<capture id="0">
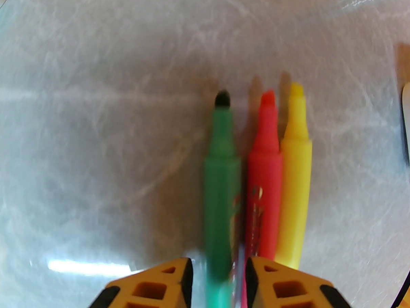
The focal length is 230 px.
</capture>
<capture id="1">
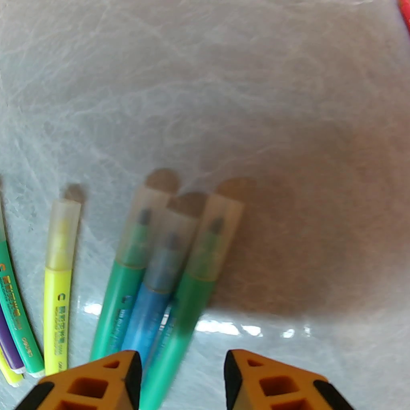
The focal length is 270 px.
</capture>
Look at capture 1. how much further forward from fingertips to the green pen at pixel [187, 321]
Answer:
around 2.4 centimeters
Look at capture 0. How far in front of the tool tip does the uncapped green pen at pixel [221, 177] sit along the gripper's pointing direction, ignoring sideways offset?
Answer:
around 1.4 centimeters
